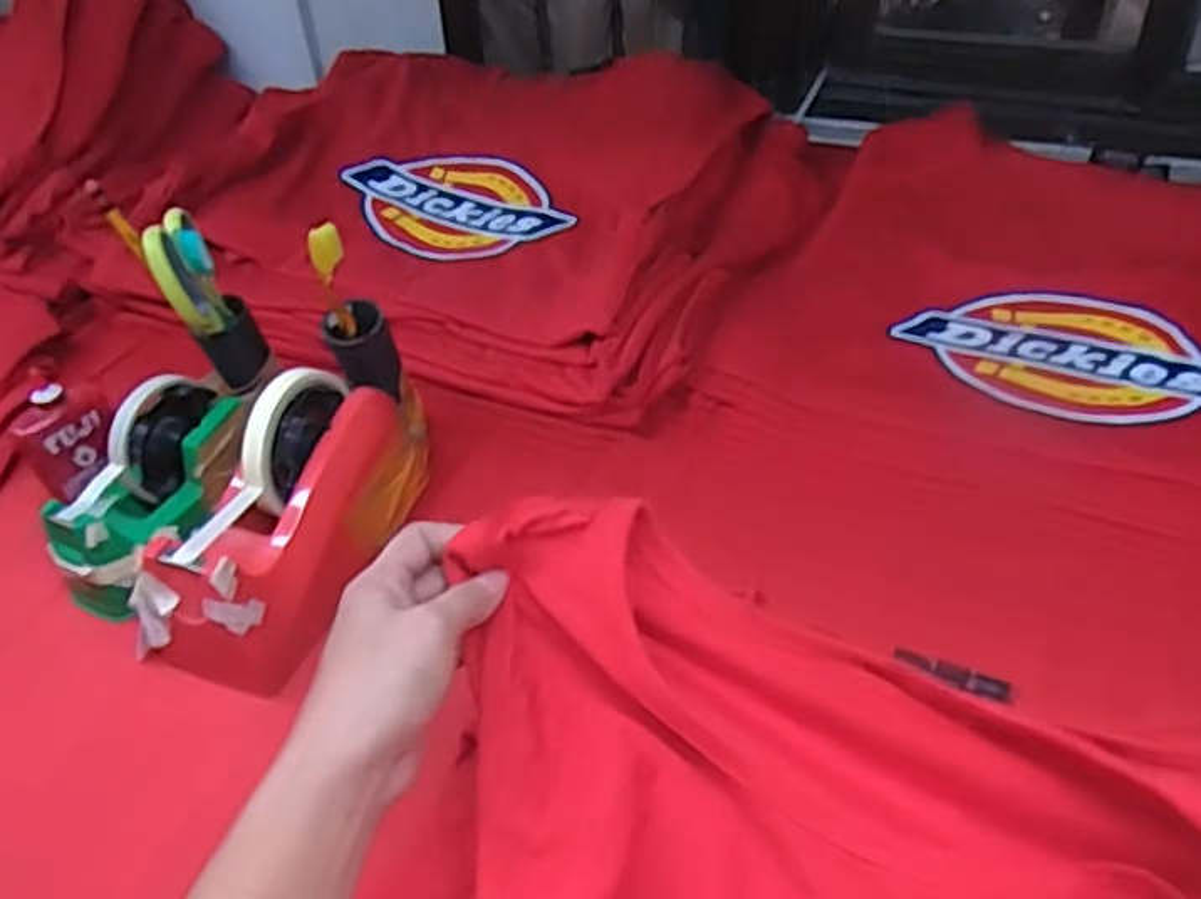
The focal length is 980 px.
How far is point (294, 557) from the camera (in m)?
0.535
